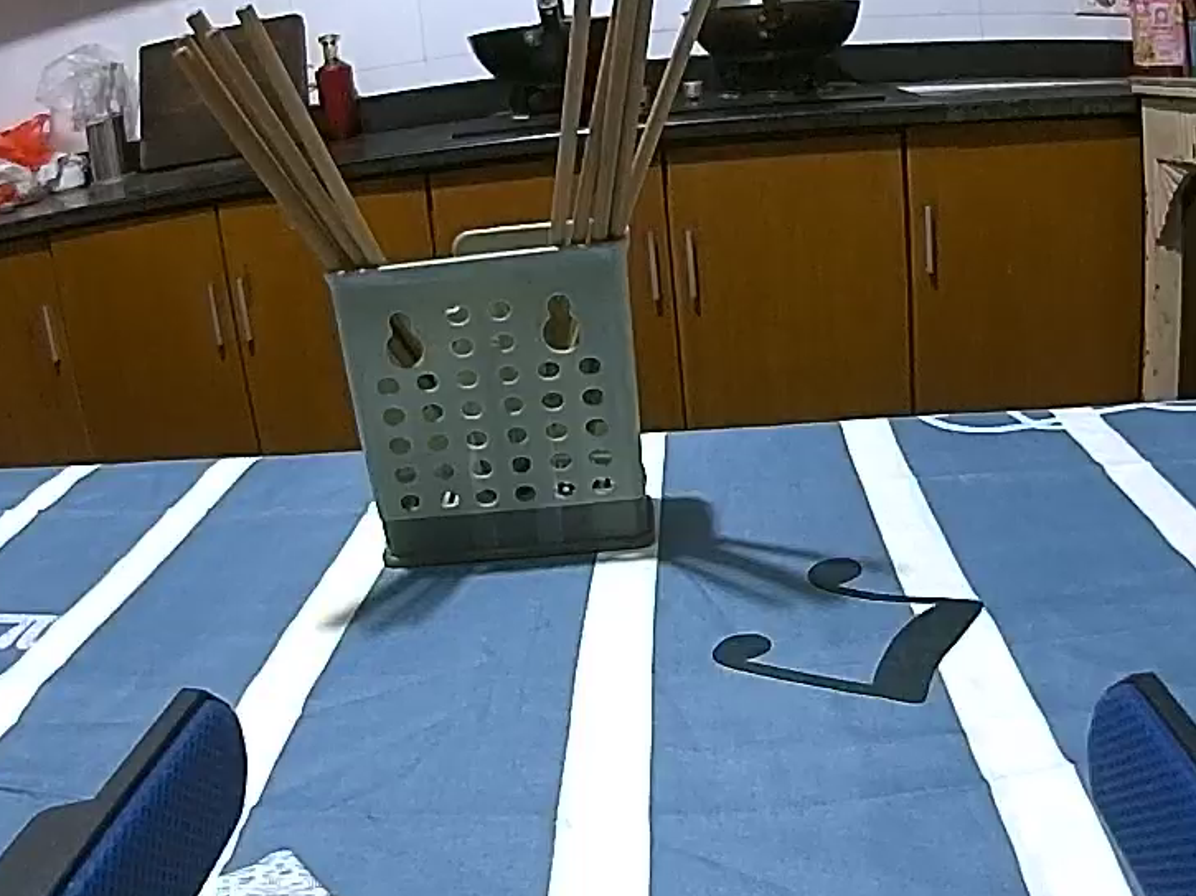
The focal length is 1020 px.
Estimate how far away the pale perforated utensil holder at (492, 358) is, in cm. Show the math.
Actual size ≈ 12.8 cm
Edge pixels: (355, 411), (635, 379)
Size in pixels = √((635 - 355)² + (411 - 379)²) = 282 px
Depth = focal length · actual size / size in pixels = 1020 · 12.8 / 282 = 46.3 cm
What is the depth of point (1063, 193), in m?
1.556
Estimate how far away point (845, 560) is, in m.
0.445
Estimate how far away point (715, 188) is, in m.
1.580
